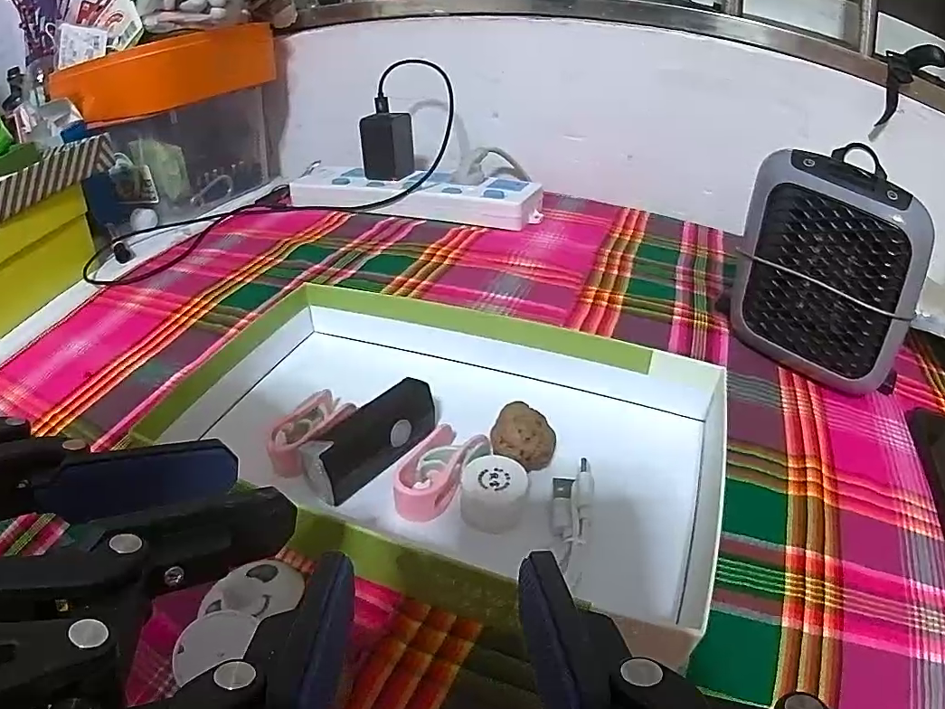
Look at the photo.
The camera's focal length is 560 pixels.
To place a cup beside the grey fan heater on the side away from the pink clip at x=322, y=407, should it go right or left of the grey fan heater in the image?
Right.
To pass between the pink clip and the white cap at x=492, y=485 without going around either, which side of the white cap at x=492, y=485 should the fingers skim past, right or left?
Left.
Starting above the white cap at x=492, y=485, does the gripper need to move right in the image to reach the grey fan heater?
Yes.
